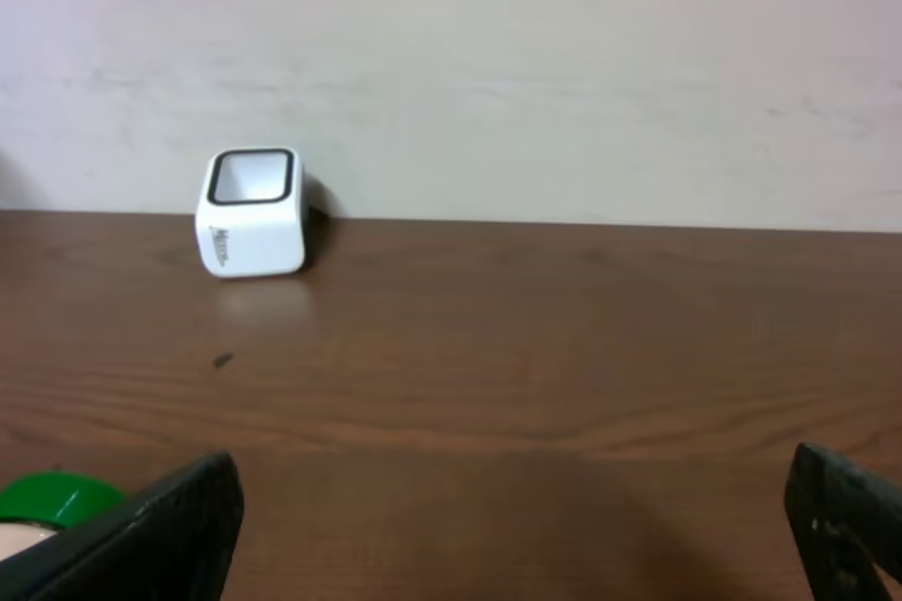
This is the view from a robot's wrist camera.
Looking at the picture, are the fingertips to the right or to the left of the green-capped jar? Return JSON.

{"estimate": "right"}

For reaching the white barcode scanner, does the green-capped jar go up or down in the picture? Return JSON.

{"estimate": "up"}

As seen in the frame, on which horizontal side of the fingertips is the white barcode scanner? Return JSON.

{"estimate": "left"}

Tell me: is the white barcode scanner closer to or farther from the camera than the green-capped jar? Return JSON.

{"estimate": "farther"}

